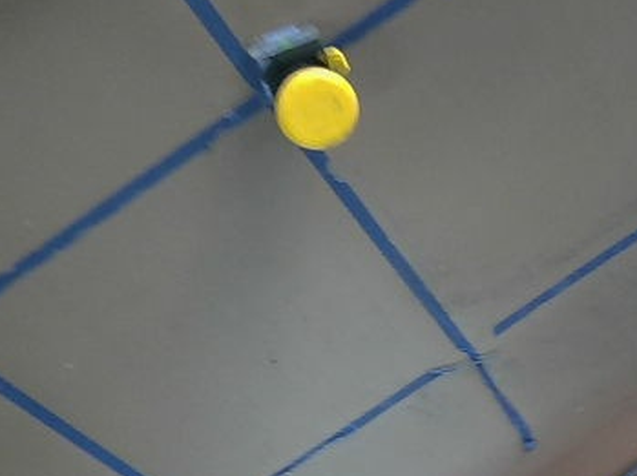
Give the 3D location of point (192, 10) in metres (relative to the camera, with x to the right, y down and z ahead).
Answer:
(-0.061, -0.113, 0.447)

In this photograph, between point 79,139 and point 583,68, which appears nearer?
point 79,139

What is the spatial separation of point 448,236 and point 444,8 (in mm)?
149

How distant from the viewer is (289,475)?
24.96 inches

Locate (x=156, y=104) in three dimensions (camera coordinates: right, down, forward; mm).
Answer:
(-84, -69, 469)

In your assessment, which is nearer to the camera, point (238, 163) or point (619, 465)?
point (238, 163)

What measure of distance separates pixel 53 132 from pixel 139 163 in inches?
1.76

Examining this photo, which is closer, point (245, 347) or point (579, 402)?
point (245, 347)

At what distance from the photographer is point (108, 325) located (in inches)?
20.98

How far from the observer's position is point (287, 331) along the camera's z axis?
0.56 metres

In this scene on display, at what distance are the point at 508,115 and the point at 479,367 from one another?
201 millimetres

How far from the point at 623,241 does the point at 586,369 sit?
0.12 metres

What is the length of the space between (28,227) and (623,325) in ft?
1.38

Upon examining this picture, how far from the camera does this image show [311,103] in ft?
1.32

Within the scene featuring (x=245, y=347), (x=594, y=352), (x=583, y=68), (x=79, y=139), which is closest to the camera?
(x=79, y=139)

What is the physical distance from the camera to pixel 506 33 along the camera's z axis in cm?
48.7

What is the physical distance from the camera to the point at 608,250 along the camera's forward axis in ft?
1.93

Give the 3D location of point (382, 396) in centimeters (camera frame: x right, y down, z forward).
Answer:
(4.6, 11.5, 61.3)

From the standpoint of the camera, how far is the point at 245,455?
61.3 centimetres

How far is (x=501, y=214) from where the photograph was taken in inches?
21.72

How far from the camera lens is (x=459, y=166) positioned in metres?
0.53

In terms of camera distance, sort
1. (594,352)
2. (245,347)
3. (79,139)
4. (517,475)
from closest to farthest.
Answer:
(79,139)
(245,347)
(594,352)
(517,475)

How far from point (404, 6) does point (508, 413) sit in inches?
13.28
